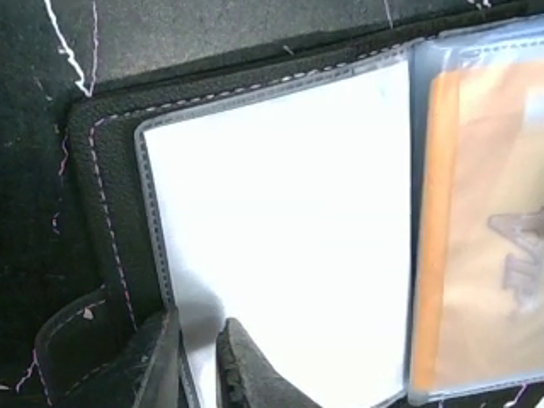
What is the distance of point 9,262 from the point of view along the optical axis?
131mm

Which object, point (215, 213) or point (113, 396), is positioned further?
point (215, 213)

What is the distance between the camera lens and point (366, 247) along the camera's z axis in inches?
6.20

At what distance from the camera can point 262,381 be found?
10.1 centimetres

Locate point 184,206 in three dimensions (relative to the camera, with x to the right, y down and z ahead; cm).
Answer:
(-1.8, 0.1, 13.7)

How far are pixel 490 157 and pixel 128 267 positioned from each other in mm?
85

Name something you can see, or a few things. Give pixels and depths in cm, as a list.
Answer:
- card holder (118,157): 12.9 cm

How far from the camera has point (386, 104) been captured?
146 mm

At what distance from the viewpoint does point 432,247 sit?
0.16 metres

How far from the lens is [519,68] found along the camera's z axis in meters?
0.15

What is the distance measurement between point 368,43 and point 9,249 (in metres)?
0.08

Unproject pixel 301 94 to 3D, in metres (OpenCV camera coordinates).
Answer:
(0.006, -0.022, 0.138)

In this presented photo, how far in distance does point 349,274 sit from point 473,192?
0.03m

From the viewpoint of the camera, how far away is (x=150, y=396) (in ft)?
0.31

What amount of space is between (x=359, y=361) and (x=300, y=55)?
3.18 inches

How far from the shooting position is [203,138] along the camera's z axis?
133 millimetres

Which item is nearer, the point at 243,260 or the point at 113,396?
the point at 113,396

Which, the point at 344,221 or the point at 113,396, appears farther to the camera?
the point at 344,221
